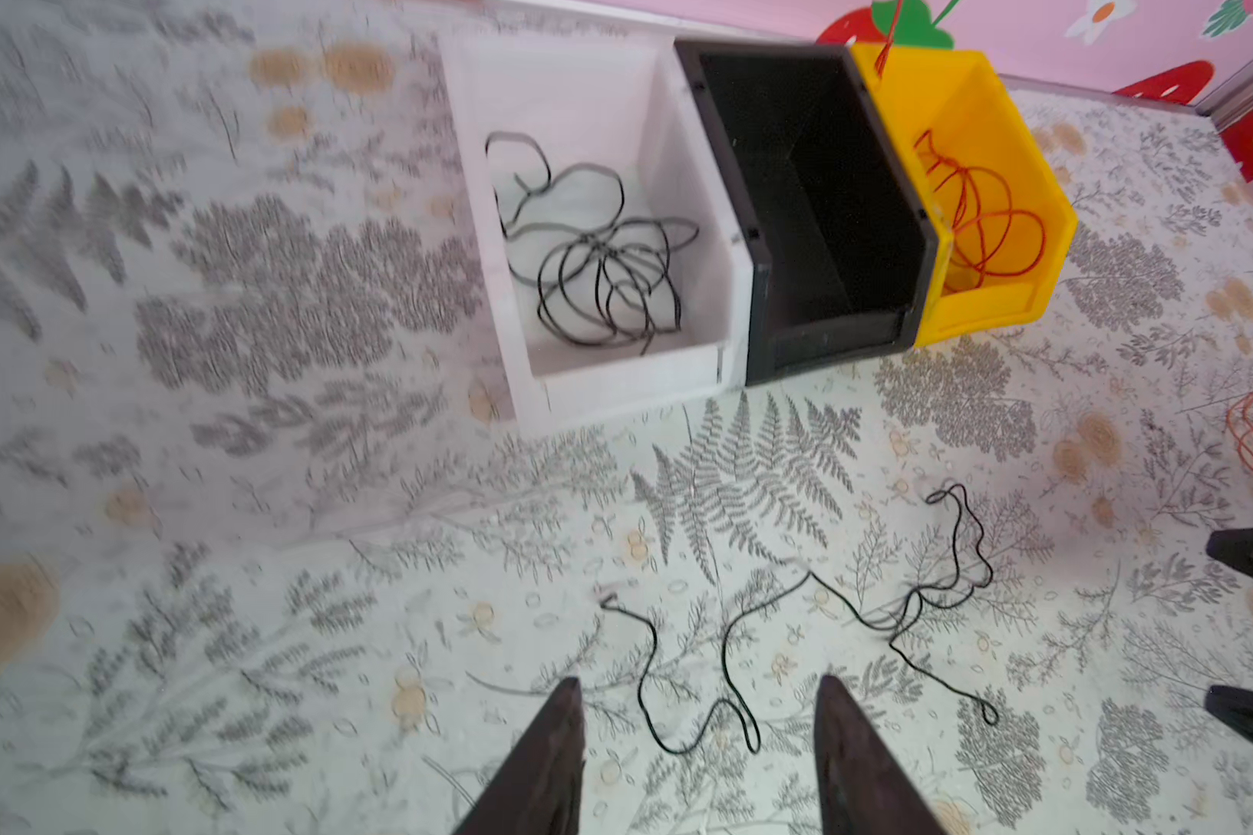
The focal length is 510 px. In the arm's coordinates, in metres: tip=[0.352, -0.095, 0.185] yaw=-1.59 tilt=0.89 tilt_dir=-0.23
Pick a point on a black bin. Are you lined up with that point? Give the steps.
Black bin: pixel (833, 218)
Going straight down, the gripper lands at: (607, 668)
Offset right in the image ≈ 0.138 m
Offset up in the image ≈ 0.264 m
Image right, in the arm's axes = (cos(yaw), sin(yaw)) = (cos(-1.59), sin(-1.59)) = (-0.019, -1.000)
Image up, in the arm's axes = (-sin(yaw), cos(yaw)) = (1.000, -0.019)
Move = offset right × image right + offset up × image up = 0.138 × (-0.019, -1.000) + 0.264 × (1.000, -0.019) = (0.261, -0.143) m
Target = tip + move = (0.352, -0.095) + (0.261, -0.143) = (0.613, -0.238) m
Length of the move = √(0.261² + (-0.143)²) = 0.298 m
Lined up (within 0.02 m)? 0.298 ≥ 0.02, so no
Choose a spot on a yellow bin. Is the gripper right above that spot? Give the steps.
Yellow bin: pixel (941, 90)
Going straight down, the gripper lands at: (607, 668)
Offset right in the image ≈ 0.217 m
Offset up in the image ≈ 0.360 m
Image right, in the arm's axes = (cos(yaw), sin(yaw)) = (cos(-1.59), sin(-1.59)) = (-0.019, -1.000)
Image up, in the arm's axes = (-sin(yaw), cos(yaw)) = (1.000, -0.019)
Move = offset right × image right + offset up × image up = 0.217 × (-0.019, -1.000) + 0.360 × (1.000, -0.019) = (0.356, -0.224) m
Target = tip + move = (0.352, -0.095) + (0.356, -0.224) = (0.708, -0.319) m
Length of the move = √(0.356² + (-0.224)²) = 0.421 m
Lined up (within 0.02 m)? 0.421 ≥ 0.02, so no
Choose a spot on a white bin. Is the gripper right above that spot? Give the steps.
White bin: pixel (598, 100)
Going straight down, the gripper lands at: (607, 668)
Offset right in the image ≈ -0.028 m
Offset up in the image ≈ 0.277 m
Image right, in the arm's axes = (cos(yaw), sin(yaw)) = (cos(-1.59), sin(-1.59)) = (-0.019, -1.000)
Image up, in the arm's axes = (-sin(yaw), cos(yaw)) = (1.000, -0.019)
Move = offset right × image right + offset up × image up = -0.028 × (-0.019, -1.000) + 0.277 × (1.000, -0.019) = (0.278, 0.023) m
Target = tip + move = (0.352, -0.095) + (0.278, 0.023) = (0.630, -0.072) m
Length of the move = √(0.278² + 0.023²) = 0.279 m
Lined up (within 0.02 m)? 0.279 ≥ 0.02, so no
